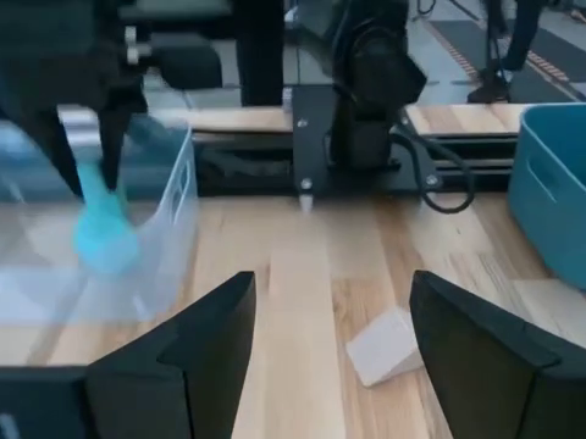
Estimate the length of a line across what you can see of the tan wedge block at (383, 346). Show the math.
Physical size ≈ 3.1 cm
Edge pixels: (373, 320), (395, 376)
Apparent size = √((395 - 373)² + (376 - 320)²) = 60 px
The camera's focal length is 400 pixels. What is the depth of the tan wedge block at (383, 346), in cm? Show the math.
Depth = focal length · physical size / apparent size = 400 · 3.1 / 60 = 20.7 cm
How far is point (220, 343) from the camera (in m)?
0.072
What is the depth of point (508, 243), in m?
0.291
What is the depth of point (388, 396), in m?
0.208
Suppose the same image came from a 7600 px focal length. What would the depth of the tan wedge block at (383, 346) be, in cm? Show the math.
Depth = focal length · physical size / apparent size = 7600 · 3.1 / 60 = 392.7 cm
